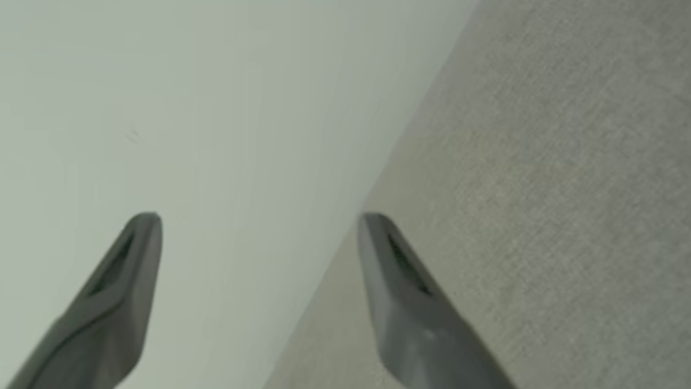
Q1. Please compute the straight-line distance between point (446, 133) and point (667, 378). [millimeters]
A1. 214 millimeters

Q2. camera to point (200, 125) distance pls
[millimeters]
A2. 610 millimeters

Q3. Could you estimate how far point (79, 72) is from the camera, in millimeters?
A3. 558 millimeters

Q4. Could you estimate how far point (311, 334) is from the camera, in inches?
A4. 19.3 inches

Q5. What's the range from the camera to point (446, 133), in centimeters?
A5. 36.1 centimeters

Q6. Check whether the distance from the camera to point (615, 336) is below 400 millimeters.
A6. Yes

